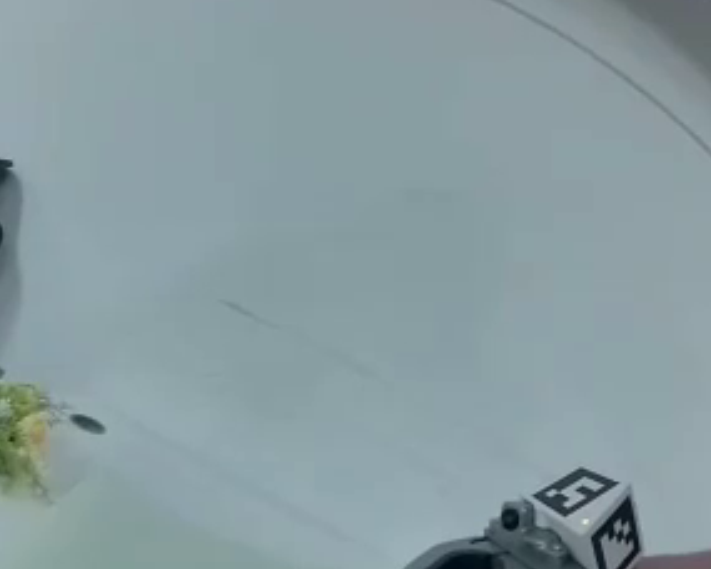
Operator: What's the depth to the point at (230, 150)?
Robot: Looking through the camera, the point at (230, 150) is about 79.6 cm away.
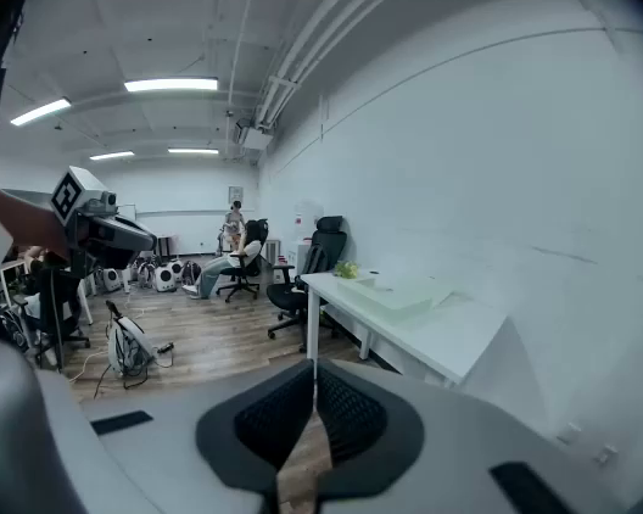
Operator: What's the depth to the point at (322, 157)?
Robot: Looking through the camera, the point at (322, 157) is about 207.8 cm away.
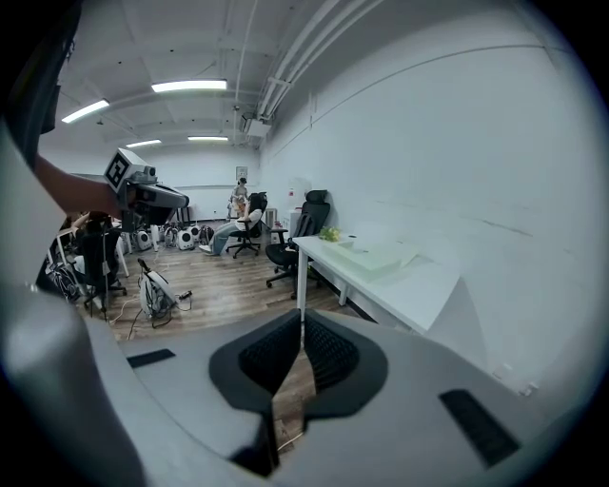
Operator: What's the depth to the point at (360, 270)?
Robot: Looking through the camera, the point at (360, 270) is about 54.0 cm away.
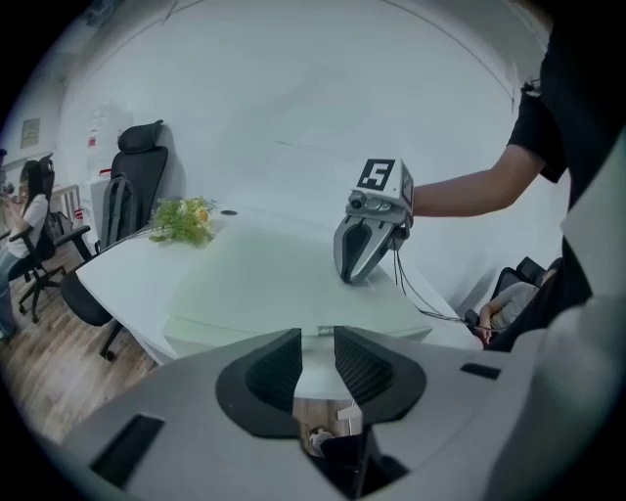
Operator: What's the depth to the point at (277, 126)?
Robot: Looking through the camera, the point at (277, 126) is about 49.2 cm away.
